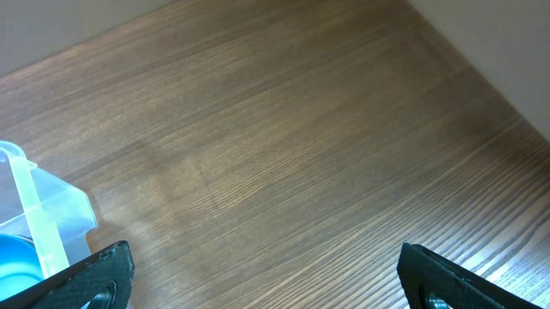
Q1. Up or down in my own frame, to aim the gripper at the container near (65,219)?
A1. down

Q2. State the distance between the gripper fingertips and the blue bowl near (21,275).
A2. ~36.6 centimeters

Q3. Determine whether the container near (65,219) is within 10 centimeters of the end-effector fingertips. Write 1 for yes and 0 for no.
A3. 0

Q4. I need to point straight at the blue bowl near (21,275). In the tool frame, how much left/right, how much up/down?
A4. left by 28.1 centimeters and down by 18.1 centimeters

